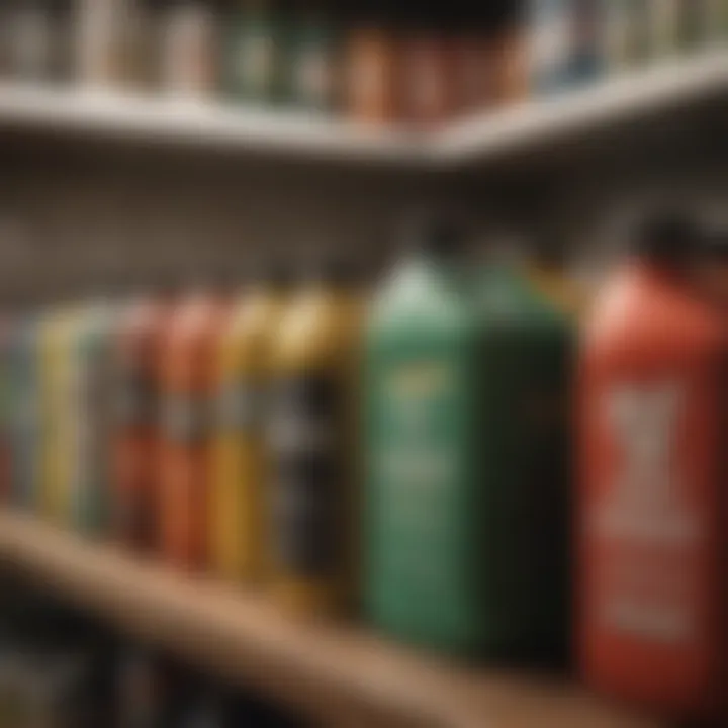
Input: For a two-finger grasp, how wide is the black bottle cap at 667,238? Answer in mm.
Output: 36 millimetres
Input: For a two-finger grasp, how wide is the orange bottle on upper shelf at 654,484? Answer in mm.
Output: 72 millimetres
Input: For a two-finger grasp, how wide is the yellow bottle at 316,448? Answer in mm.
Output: 52 millimetres
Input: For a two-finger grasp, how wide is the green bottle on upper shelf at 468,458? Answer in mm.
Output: 116 millimetres
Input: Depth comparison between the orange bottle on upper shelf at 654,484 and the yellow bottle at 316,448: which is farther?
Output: the yellow bottle
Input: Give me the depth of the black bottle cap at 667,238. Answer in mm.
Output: 1084 millimetres
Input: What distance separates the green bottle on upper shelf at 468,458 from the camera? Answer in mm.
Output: 1149 millimetres
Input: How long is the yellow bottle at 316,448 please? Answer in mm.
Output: 223 millimetres
